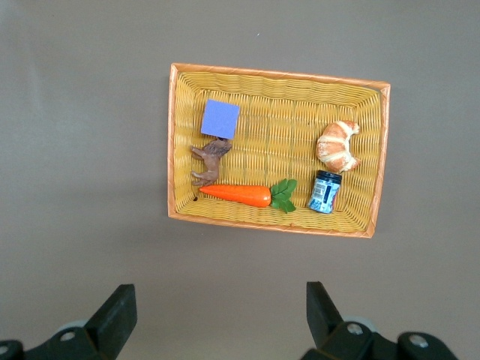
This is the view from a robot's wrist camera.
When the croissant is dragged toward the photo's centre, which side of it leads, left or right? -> left
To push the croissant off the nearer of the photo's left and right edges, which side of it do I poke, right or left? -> left
